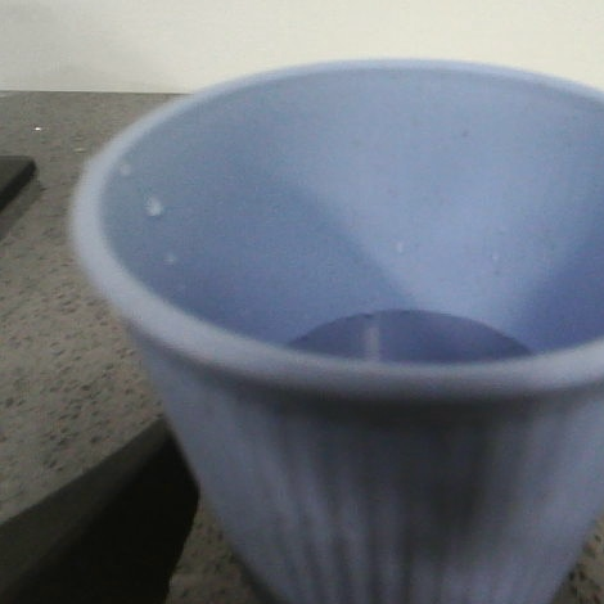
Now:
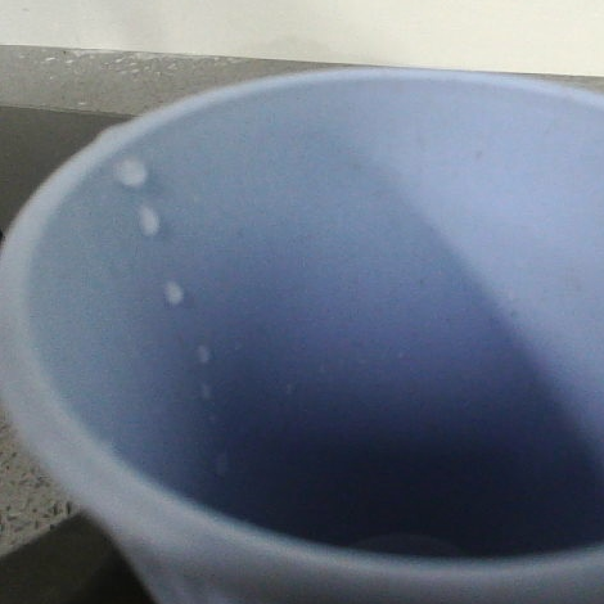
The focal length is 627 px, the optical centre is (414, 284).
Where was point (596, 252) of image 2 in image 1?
[511, 203]
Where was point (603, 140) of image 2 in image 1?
[507, 109]
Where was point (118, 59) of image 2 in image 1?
out of view
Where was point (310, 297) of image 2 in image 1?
[251, 278]
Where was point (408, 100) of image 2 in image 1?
[337, 81]
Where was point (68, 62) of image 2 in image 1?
out of view
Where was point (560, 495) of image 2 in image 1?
on the gripper
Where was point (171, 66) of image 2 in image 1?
out of view
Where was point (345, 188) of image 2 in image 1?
[282, 166]
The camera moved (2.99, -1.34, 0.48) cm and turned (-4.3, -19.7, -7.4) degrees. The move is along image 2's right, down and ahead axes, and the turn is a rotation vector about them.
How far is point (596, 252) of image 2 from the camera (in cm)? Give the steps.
Same point in image 1: (511, 203)
Lens distortion: small
Without the rotation = (511, 203) rotated by (4.3, 19.7, 7.4) degrees = (772, 171)
Disparity in x = 772 - 596 = 176 px
Pixels from centre = 772 - 414 = 358 px
Depth = (focal length * move right - pixels from centre * move ahead) / disparity = (627 * 2.99 - 358 * 0.48) / 176 = (1874.73 - 171.84) / 176 = 1702.89 / 176 = 9.7 cm
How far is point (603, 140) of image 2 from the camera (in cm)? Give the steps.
Same point in image 1: (507, 109)
Lens distortion: small
Without the rotation = (507, 109) rotated by (4.3, 19.7, 7.4) degrees = (785, 61)
Disparity in x = 785 - 603 = 182 px
Pixels from centre = 785 - 414 = 371 px
Depth = (focal length * move right - pixels from centre * move ahead) / disparity = (627 * 2.99 - 371 * 0.48) / 182 = (1874.73 - 178.08) / 182 = 1696.65 / 182 = 9.3 cm
